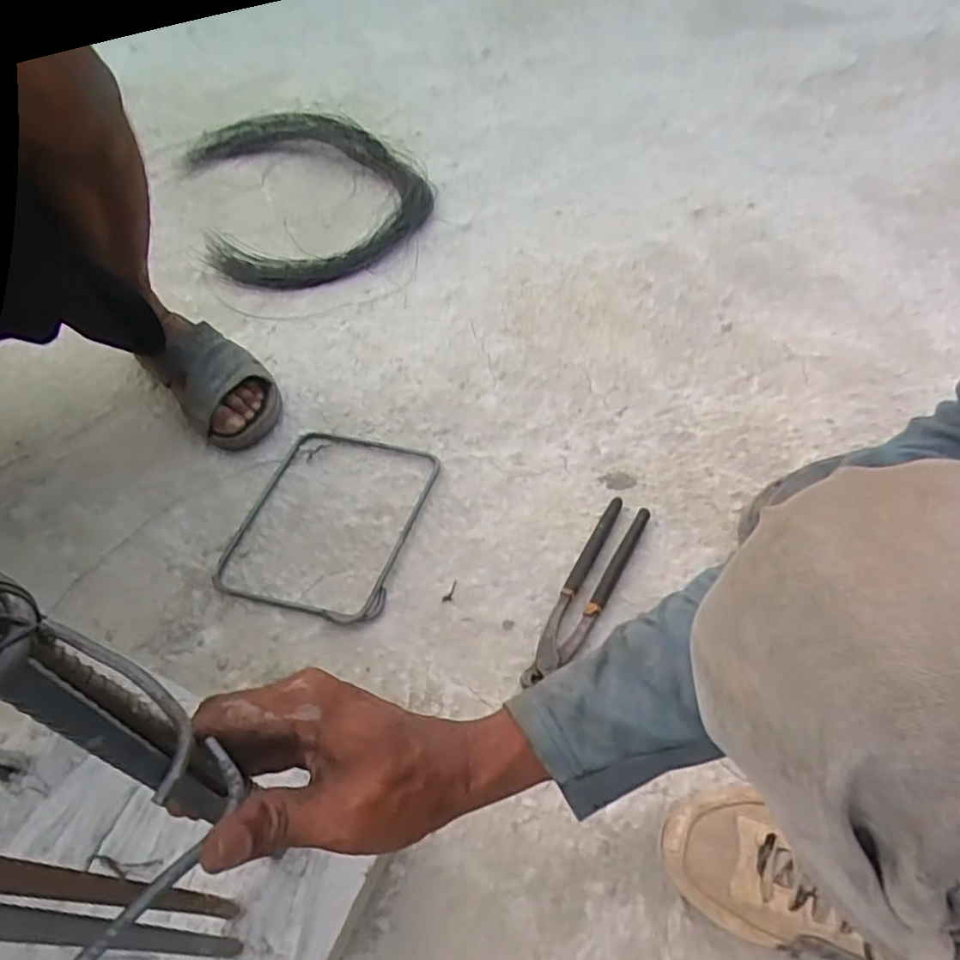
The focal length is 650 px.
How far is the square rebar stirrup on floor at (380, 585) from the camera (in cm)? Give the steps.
Edges: (364, 438), (293, 612)
Physical size across the line of sight: about 19.6 cm
Apparent size = sqrt((364 - 293)^2 + (612 - 438)^2) = 188 px
Depth = focal length * physical size / apparent size = 650 * 19.6 / 188 = 67.8 cm
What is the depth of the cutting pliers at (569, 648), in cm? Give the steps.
Edges: (622, 502), (522, 688)
Physical size across the line of sight: about 20.2 cm
Apparent size = sqrt((622 - 522)^2 + (688 - 502)^2) = 211 px
Depth = focal length * physical size / apparent size = 650 * 20.2 / 211 = 62.2 cm
